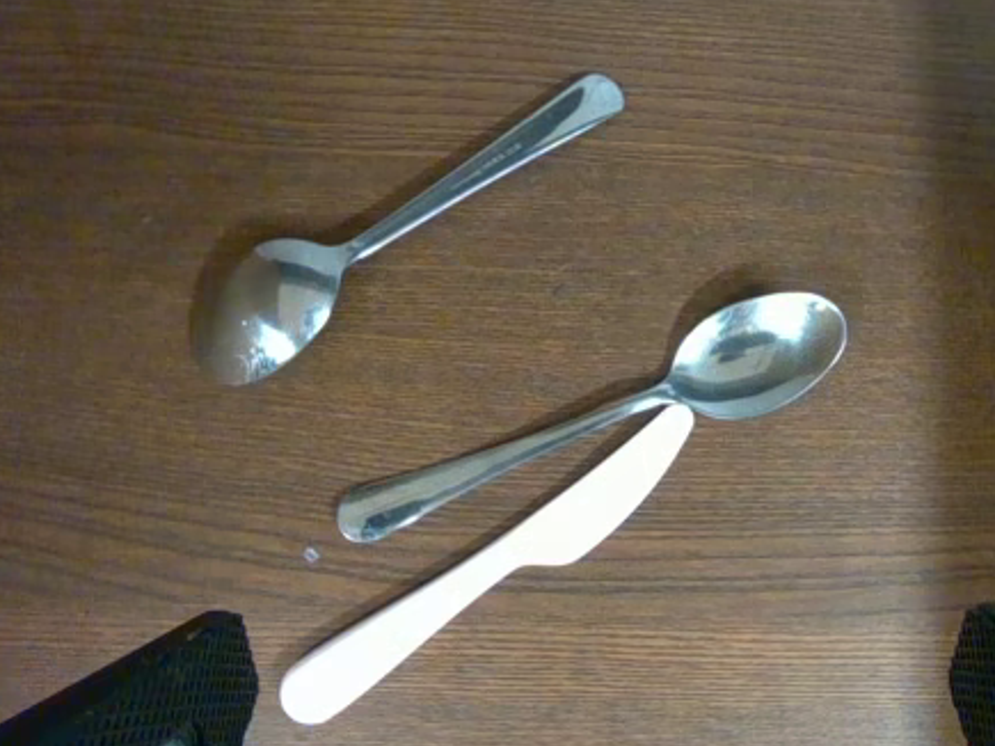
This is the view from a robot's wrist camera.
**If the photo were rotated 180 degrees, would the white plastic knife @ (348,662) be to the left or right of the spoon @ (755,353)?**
Right.

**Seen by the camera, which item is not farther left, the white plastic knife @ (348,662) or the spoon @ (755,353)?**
The spoon.

